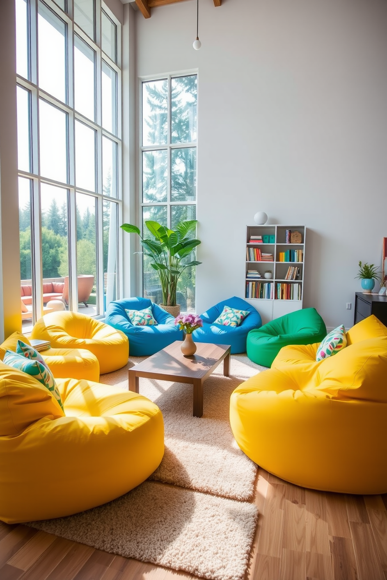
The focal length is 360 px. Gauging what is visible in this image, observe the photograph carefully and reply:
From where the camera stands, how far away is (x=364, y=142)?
5.50 metres

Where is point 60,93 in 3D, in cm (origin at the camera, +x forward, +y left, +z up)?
(486, 180, 266)

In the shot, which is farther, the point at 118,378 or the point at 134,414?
the point at 118,378

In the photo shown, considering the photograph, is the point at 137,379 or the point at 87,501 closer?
the point at 87,501

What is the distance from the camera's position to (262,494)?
2133 millimetres

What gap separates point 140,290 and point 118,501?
507 cm

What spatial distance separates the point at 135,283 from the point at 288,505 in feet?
17.5

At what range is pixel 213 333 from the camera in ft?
16.3

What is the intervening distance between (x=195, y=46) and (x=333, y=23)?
7.78 ft

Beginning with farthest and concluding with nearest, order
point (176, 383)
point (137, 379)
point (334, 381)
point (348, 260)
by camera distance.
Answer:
point (348, 260), point (176, 383), point (137, 379), point (334, 381)

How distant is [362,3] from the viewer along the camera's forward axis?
5.39 m

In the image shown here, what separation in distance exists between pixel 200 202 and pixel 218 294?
1.65 meters

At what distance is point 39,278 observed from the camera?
4523 millimetres

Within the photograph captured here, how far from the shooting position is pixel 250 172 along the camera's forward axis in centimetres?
602

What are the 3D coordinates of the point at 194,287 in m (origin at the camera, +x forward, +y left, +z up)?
(6.55, -0.01, 0.04)

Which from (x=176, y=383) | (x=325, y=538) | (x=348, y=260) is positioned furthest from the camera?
(x=348, y=260)

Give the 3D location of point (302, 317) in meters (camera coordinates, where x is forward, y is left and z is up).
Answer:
(4.84, -1.47, -0.37)

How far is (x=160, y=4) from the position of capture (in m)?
6.22

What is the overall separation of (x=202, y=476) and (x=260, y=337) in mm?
2520

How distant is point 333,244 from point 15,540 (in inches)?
212

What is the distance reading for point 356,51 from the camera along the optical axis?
214 inches

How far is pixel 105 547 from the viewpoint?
1.71 metres

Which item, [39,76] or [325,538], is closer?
[325,538]
